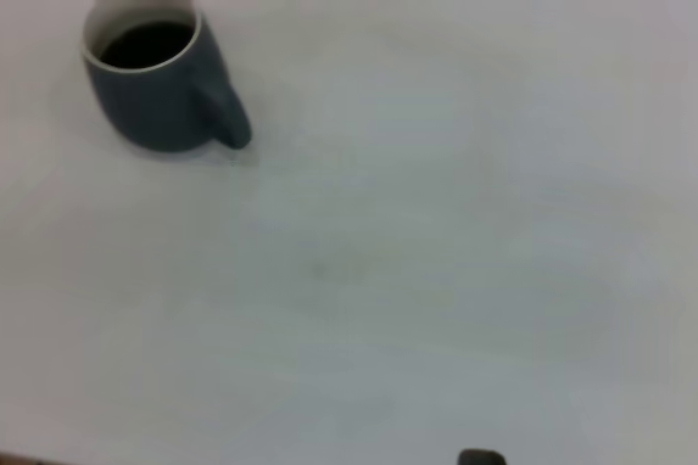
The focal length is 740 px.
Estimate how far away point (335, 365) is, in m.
0.498
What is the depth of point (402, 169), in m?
0.559
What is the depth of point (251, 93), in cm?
58.5
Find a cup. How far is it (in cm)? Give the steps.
Pixel: (155, 104)
Edges: (98, 103), (219, 53)
Size in the image = sqrt((219 - 98)**2 + (103 - 53)**2) = 131 px
True size ~ 9.2 cm
Distance = focal length * true size / size in the image = 740 * 9.2 / 131 = 52.0 cm
